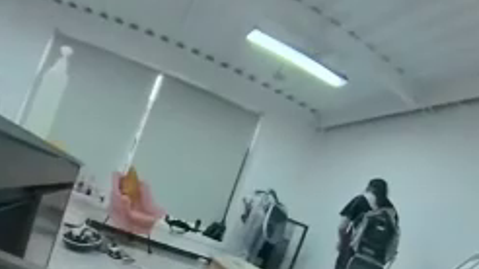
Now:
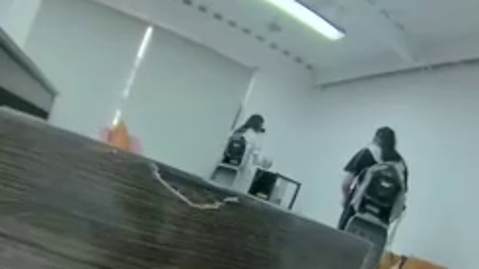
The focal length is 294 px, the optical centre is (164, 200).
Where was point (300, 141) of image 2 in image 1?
[306, 182]
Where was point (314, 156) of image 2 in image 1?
[319, 198]
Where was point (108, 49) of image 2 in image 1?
[119, 96]
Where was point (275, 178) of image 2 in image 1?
[284, 221]
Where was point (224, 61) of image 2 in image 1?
[231, 107]
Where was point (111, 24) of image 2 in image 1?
[123, 72]
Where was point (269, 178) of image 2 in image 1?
[278, 219]
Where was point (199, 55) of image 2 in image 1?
[207, 102]
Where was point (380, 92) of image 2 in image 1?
[382, 134]
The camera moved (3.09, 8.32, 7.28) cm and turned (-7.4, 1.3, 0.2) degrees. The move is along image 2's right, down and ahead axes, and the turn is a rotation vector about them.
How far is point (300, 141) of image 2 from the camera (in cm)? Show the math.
In image 1: (306, 182)
Lens distortion: too large to triangulate
Estimated depth ≈ 444.1 cm
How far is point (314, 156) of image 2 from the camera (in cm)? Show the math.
In image 1: (319, 198)
Lens distortion: too large to triangulate
Estimated depth ≈ 406.7 cm
